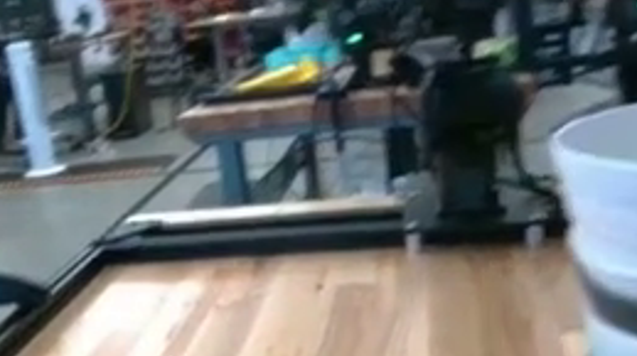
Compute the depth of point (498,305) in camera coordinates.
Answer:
Somewhere near 61.3cm.
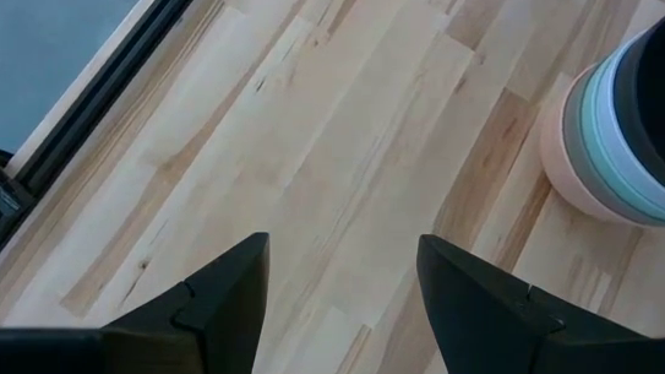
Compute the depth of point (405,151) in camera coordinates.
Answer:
Somewhere near 39.6cm.
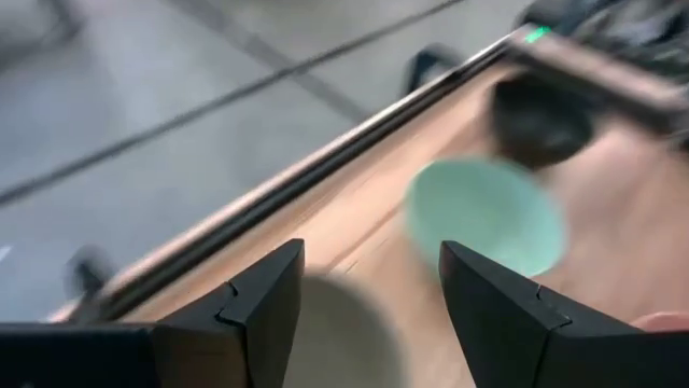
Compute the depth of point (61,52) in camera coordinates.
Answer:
Somewhere near 214.5cm.
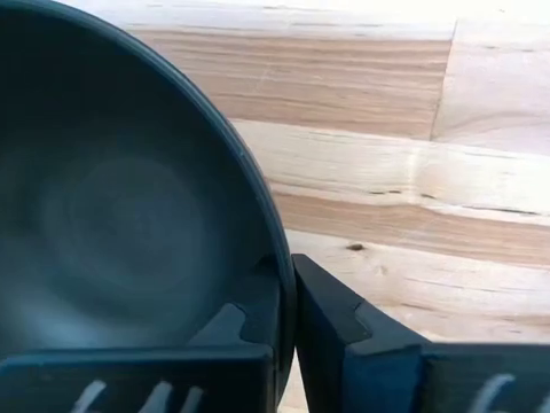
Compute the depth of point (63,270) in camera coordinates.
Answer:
Somewhere near 14.0cm.
